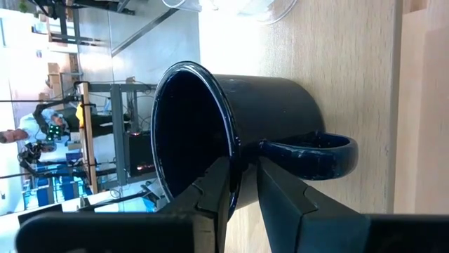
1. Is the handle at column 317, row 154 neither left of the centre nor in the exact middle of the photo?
Yes.
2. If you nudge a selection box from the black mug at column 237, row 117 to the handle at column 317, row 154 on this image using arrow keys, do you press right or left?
Right.
